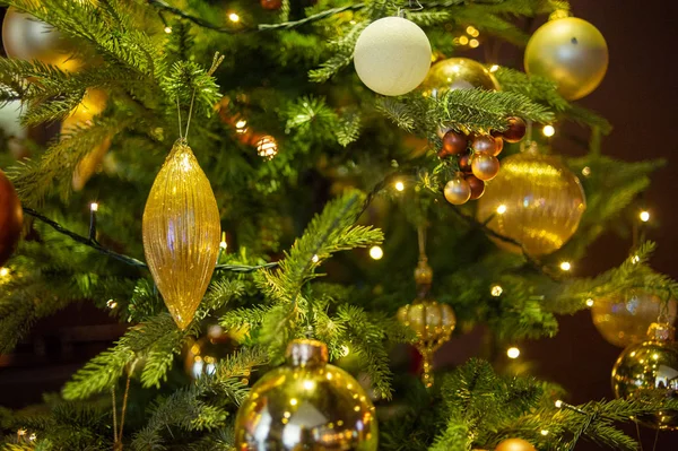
[request] How long is it, the cluster of brown beads? No need to be exact. Tell me briefly.
[reply] I'd put the cluster of brown beads at 8 centimetres.
[request] How long is it, the large gold bauble @ (x=181, y=233)? No need to be exact. Tell me briefly.
[reply] I'd put the large gold bauble @ (x=181, y=233) at 14 centimetres.
[request] How long is it, the gold ornament cap @ (x=306, y=353)? No need to be exact. Tell me briefly.
[reply] I'd put the gold ornament cap @ (x=306, y=353) at 3 centimetres.
